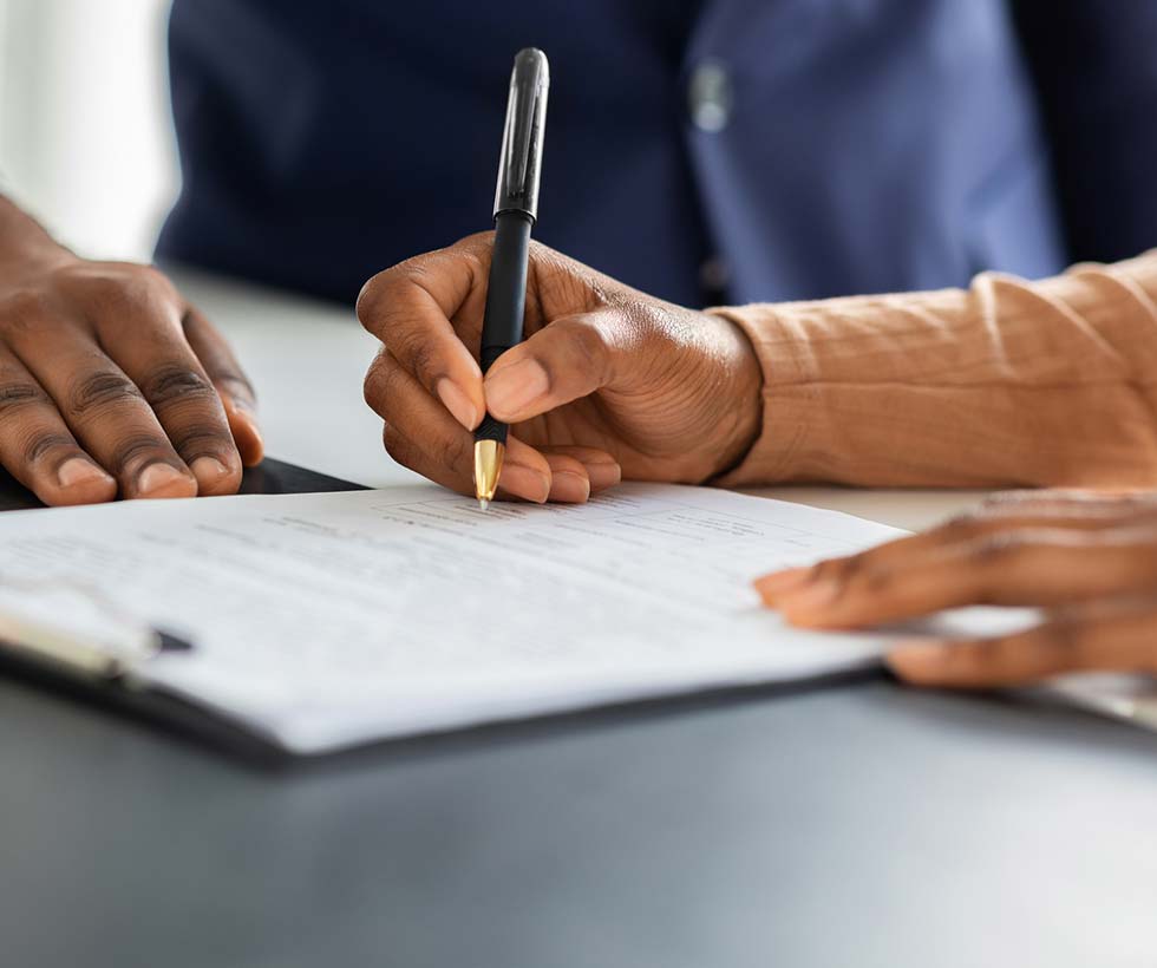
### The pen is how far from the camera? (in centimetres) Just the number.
60.2

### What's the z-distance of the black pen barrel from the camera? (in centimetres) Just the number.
59.1

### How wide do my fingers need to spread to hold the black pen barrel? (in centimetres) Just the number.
1.1

